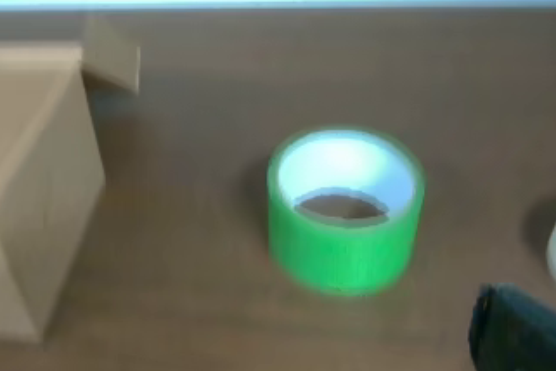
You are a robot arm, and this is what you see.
the green tape roll camera range: 30 cm
estimated width of the green tape roll: 8 cm
